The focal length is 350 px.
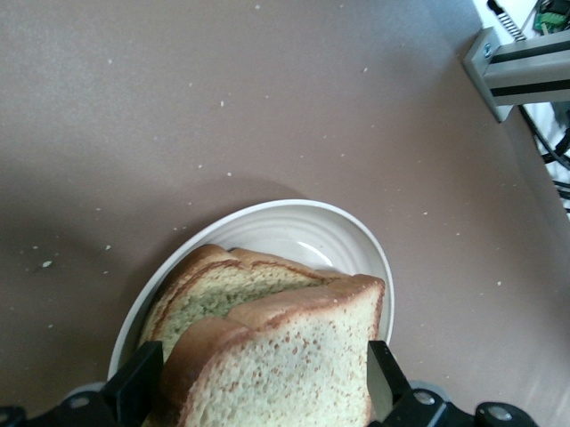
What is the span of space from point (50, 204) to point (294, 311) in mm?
127

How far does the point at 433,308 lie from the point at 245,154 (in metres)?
0.256

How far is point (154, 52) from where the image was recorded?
0.174 metres

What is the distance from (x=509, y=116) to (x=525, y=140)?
0.048m

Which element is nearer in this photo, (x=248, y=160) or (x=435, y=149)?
(x=248, y=160)

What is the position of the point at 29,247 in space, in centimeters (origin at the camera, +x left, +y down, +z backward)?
(12.3, 1.4, -16.3)

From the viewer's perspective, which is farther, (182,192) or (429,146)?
(429,146)

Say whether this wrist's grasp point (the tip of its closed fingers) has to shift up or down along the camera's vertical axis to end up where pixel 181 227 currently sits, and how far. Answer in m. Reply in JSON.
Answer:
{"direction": "up", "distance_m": 0.057}

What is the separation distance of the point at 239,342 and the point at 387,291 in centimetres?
16.0

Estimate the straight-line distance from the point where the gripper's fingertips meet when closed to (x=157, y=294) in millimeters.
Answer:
64

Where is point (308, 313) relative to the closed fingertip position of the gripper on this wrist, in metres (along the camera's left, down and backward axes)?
(-0.020, -0.016, 0.000)

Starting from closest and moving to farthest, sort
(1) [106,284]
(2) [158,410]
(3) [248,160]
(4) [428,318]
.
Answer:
(2) [158,410]
(1) [106,284]
(3) [248,160]
(4) [428,318]

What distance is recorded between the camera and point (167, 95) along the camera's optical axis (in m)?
0.181

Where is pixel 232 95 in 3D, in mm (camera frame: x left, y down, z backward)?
(32, -70, -199)

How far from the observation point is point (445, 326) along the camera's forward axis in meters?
0.365

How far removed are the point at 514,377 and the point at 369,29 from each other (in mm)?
510

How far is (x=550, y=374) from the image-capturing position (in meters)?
0.559

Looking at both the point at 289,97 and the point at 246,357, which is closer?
the point at 246,357

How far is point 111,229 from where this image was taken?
180 mm

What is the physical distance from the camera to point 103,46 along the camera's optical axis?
16.2 centimetres

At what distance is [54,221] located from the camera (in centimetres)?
16.6

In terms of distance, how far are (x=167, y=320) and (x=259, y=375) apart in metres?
0.061

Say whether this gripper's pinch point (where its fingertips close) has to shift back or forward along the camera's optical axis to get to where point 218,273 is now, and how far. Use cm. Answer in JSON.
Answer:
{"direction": "forward", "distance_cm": 2.4}

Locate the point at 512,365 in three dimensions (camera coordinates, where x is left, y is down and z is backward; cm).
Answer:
(-31.2, 20.5, -47.4)

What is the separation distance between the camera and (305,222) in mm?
226

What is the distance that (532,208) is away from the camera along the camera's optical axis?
1.367 ft

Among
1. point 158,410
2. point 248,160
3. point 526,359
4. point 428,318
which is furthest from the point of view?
point 526,359
